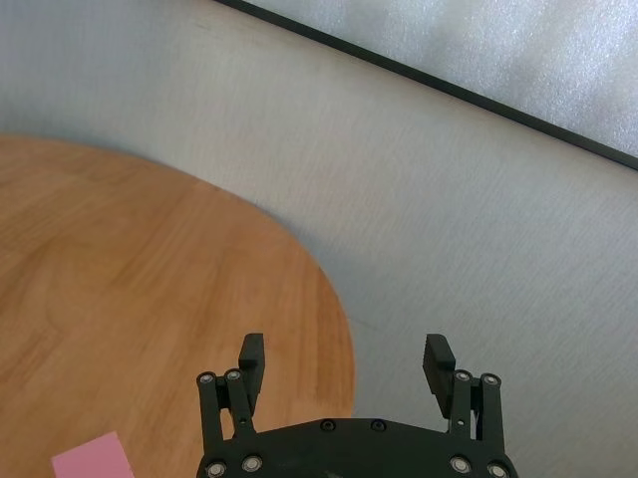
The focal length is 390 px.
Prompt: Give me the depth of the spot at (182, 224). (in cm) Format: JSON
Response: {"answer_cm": 47.3}

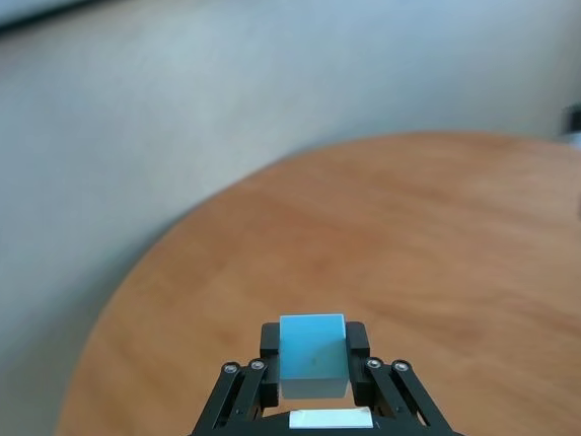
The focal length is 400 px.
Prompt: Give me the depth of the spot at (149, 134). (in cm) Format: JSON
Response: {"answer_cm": 44.0}

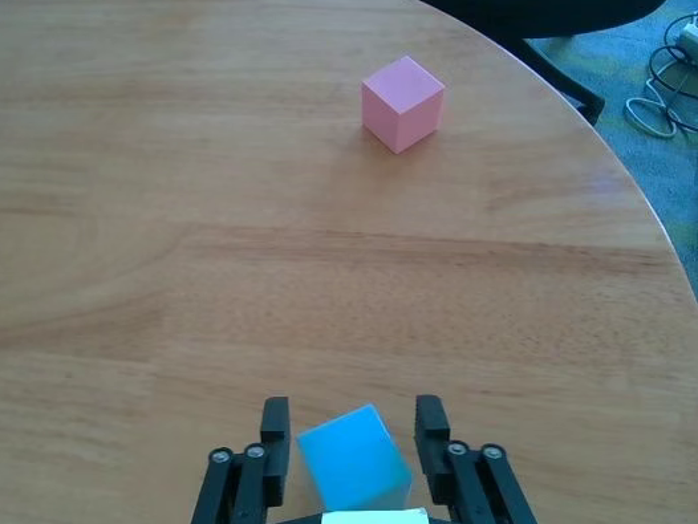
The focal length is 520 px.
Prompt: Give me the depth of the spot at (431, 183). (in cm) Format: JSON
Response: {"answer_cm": 27.2}

